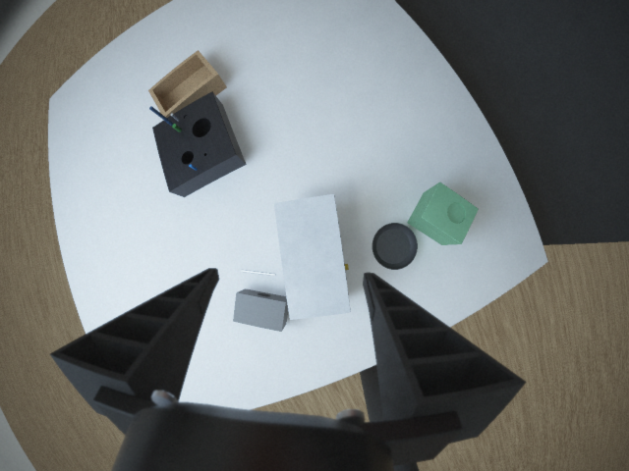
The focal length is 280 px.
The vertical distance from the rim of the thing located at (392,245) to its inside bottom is 13 mm.
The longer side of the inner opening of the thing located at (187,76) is 112 mm.
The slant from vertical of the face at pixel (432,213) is 90 degrees.
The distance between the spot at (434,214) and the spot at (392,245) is 100 mm.
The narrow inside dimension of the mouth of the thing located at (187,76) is 77 mm.
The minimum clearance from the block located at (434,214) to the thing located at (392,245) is 8 mm.
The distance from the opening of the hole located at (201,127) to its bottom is 32 mm.
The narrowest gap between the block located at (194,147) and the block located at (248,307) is 196 mm.
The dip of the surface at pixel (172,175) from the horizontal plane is 0 degrees.
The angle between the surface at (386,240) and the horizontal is 0 degrees.
